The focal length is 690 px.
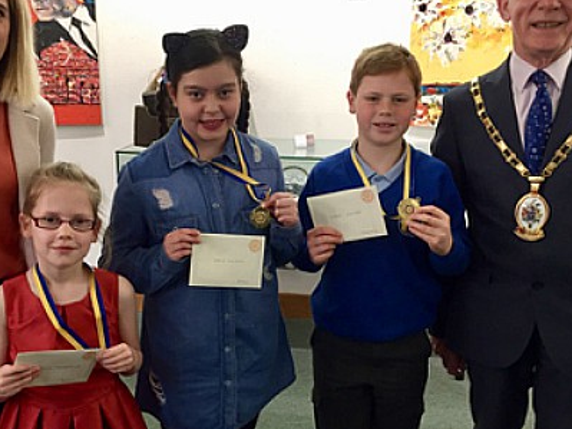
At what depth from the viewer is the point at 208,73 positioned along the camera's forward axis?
167 centimetres

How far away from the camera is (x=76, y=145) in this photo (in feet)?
15.0

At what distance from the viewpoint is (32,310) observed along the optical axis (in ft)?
5.27

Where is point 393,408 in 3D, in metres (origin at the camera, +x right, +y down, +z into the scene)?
(0.31, 0.57, 2.01)

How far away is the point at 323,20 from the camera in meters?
4.20

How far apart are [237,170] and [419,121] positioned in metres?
2.64

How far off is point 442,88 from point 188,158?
2.72m

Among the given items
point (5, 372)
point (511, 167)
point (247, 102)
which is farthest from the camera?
point (247, 102)

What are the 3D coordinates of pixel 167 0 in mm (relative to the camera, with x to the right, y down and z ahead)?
(-741, -1325, 4291)

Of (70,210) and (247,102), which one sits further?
(247,102)

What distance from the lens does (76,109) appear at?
4.50m

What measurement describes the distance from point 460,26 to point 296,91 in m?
1.03

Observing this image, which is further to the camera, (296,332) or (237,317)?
(296,332)

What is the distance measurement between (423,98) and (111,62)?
2.00 meters

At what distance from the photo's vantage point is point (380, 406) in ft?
6.62

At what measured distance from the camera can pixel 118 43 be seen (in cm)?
440

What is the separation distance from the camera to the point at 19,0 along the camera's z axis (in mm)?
1698

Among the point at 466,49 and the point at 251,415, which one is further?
the point at 466,49

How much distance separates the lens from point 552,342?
186 centimetres

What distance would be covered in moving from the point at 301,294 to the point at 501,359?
9.08 feet

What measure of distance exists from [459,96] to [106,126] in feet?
10.3

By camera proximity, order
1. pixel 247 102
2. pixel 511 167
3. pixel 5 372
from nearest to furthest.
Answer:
pixel 5 372
pixel 511 167
pixel 247 102

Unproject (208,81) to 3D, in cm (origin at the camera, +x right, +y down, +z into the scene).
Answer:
(-19, -32, 168)
